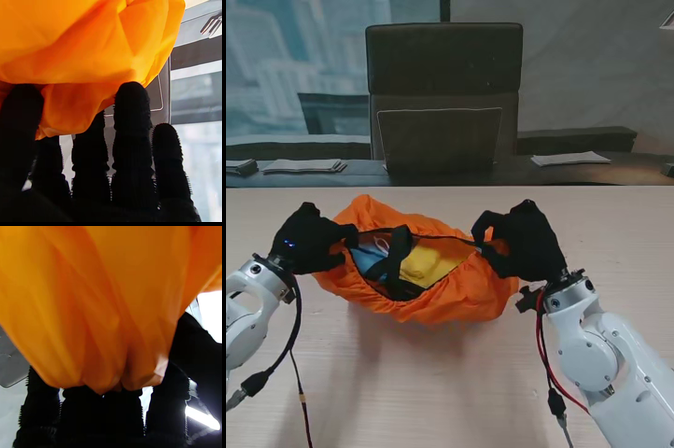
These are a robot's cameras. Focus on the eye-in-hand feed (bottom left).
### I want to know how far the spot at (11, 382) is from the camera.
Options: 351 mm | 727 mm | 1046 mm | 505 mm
505 mm

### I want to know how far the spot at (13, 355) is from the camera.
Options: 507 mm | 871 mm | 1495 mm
507 mm

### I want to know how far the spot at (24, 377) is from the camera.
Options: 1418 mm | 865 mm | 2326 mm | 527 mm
527 mm

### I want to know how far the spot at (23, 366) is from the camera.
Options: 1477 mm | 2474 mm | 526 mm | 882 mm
526 mm

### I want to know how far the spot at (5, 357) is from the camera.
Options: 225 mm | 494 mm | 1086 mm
494 mm

